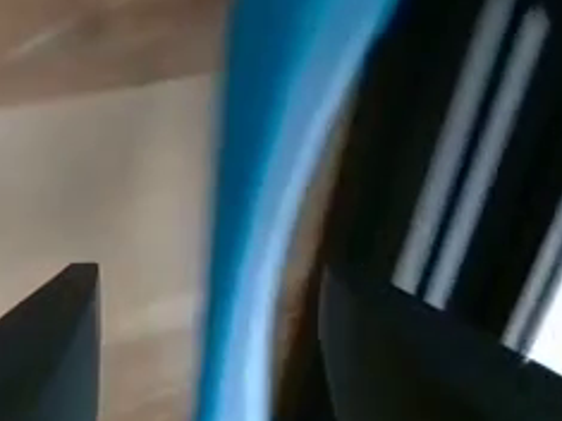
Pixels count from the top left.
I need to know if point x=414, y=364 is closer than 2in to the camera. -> nope
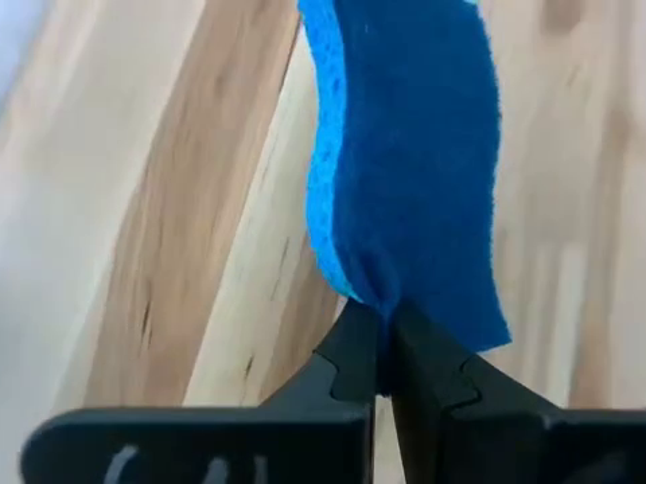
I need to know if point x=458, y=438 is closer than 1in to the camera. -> nope
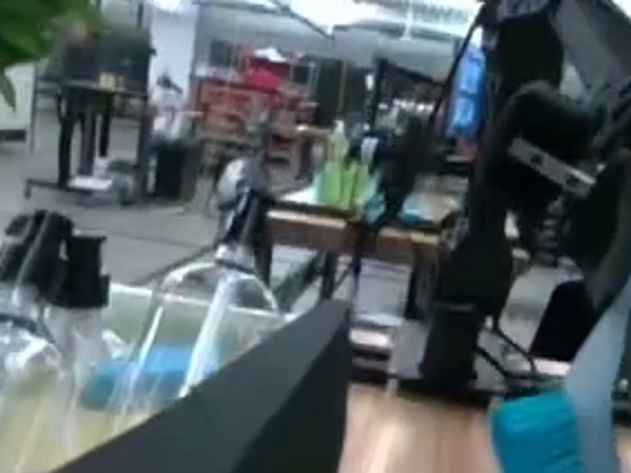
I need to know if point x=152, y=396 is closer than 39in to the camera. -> yep
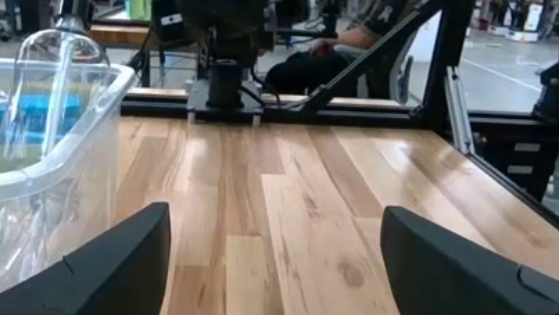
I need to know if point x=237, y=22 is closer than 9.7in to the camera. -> nope
